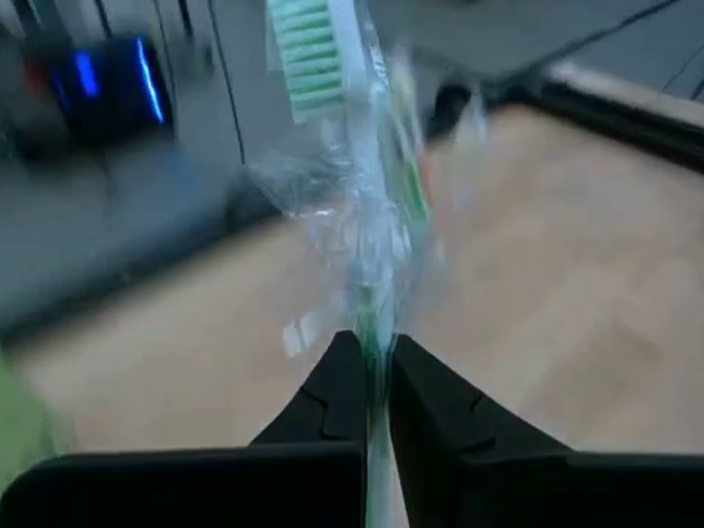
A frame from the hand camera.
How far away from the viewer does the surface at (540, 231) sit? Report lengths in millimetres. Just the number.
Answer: 494
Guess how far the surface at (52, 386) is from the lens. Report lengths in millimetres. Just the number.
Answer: 363
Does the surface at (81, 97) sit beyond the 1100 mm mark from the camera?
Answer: yes
